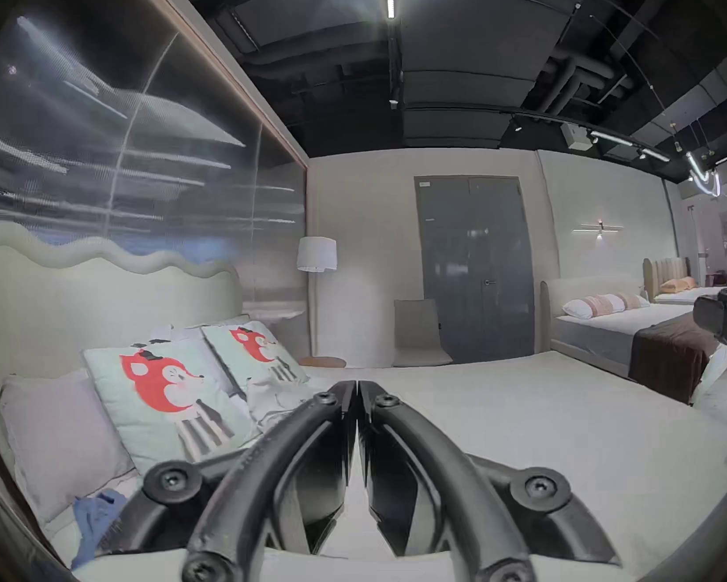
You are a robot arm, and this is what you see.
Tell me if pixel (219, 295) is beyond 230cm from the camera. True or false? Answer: False
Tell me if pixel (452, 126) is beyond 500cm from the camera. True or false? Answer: False
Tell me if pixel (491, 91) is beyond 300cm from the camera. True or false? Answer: False
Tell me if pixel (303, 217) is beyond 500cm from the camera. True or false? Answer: False
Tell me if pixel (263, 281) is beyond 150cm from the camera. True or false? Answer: True
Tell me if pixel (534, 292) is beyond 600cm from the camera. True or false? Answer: False
